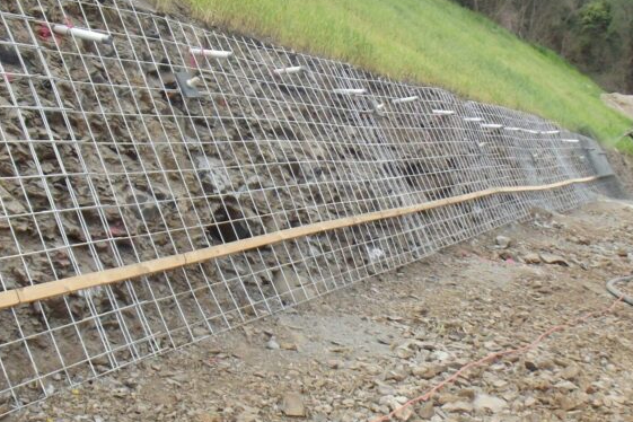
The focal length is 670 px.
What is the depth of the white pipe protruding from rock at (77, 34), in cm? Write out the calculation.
Opposite edges: (51, 26), (110, 40)
Physical span ≈ 30.1 cm
Apparent span = √((110 - 51)² + (40 - 26)²) = 61 px
Distance from the camera = focal length · physical span / apparent span = 670 · 30.1 / 61 = 330.6 cm
